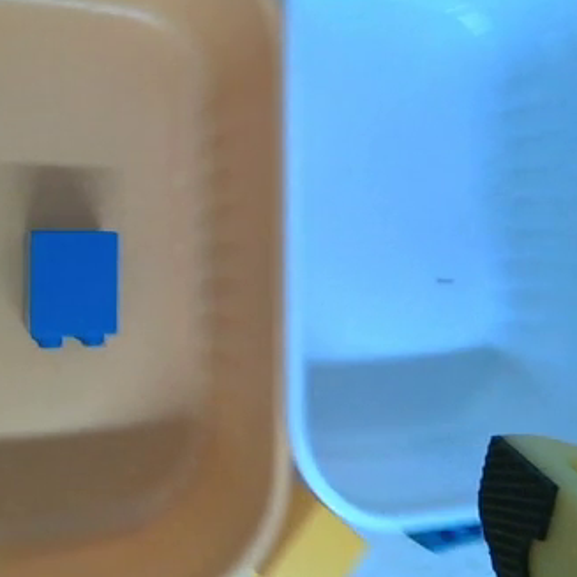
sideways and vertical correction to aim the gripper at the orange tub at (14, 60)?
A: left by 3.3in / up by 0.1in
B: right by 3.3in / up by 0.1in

A

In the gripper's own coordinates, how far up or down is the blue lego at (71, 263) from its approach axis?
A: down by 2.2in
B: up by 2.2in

A

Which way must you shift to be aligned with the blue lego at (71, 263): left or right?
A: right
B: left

B

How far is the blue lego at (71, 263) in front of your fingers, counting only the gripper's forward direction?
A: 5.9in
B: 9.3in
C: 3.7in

A

